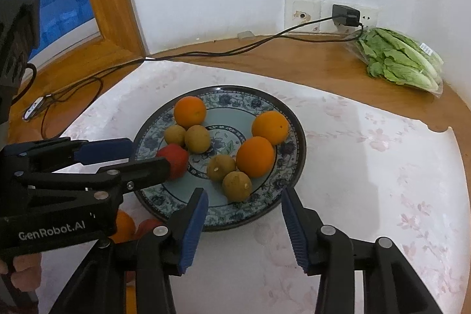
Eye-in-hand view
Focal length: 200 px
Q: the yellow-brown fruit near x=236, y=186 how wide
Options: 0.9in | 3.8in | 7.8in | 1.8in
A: 0.9in
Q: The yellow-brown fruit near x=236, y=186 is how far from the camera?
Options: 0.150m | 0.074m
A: 0.150m
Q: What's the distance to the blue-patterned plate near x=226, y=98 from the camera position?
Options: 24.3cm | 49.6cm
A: 24.3cm
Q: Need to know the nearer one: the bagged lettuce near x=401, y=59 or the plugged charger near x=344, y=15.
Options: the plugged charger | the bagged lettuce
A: the bagged lettuce
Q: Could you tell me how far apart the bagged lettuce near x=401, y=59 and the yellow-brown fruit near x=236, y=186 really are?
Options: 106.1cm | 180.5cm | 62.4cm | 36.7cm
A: 36.7cm
